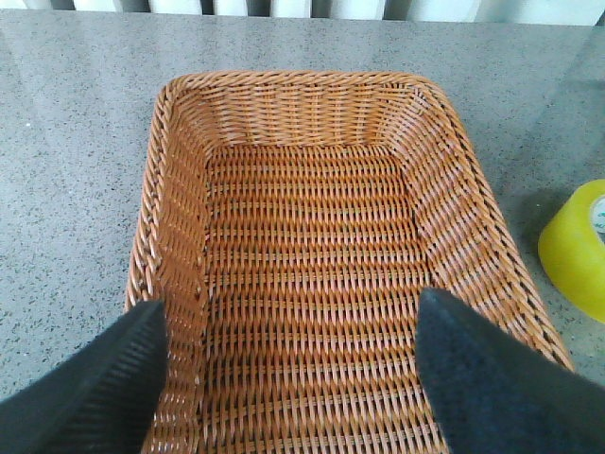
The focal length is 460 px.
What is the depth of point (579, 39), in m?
0.603
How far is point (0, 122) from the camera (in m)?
0.431
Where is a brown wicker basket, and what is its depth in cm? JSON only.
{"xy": [309, 198], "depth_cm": 39.0}
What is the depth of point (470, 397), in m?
0.086
